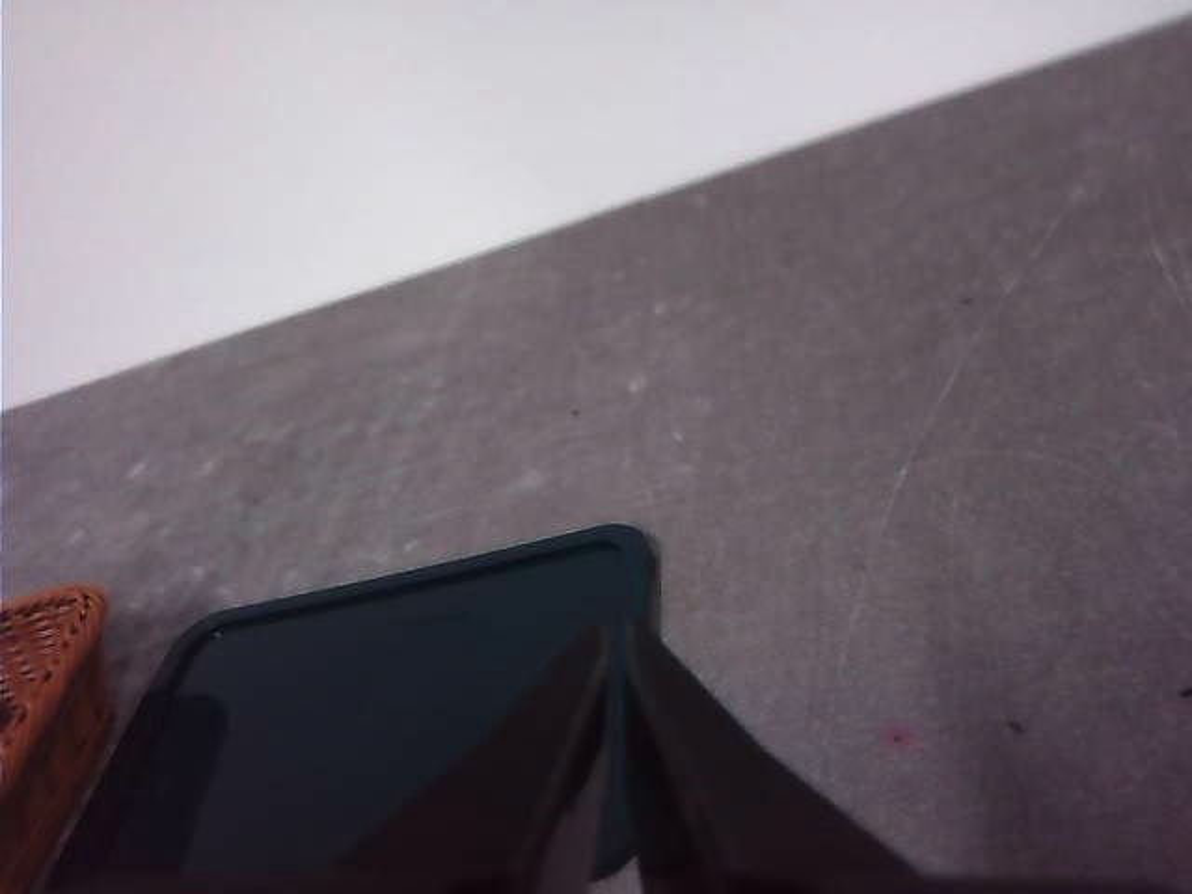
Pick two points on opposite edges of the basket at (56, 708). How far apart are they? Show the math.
True size ~ 12.0 cm
Opposite edges: (55, 589), (55, 846)
Apparent size = 846 - 589 = 257 px
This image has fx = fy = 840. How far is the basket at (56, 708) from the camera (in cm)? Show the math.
Depth = focal length * true size / apparent size = 840 * 12.0 / 257 = 39.2 cm
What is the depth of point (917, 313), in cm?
46.1
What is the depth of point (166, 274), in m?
0.772
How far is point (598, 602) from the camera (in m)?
0.374
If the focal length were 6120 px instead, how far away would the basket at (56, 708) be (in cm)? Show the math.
Depth = focal length * true size / apparent size = 6120 * 12.0 / 257 = 285.8 cm
